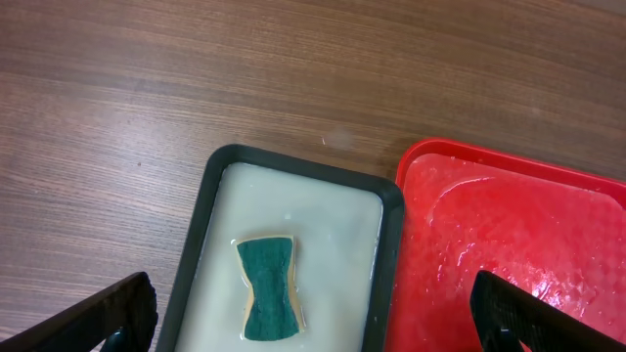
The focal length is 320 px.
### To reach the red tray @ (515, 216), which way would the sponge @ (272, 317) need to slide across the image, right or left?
right

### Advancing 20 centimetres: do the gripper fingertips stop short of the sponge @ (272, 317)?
no

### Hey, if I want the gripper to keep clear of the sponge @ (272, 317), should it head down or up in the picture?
up

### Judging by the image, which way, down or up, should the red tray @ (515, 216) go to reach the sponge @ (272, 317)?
down

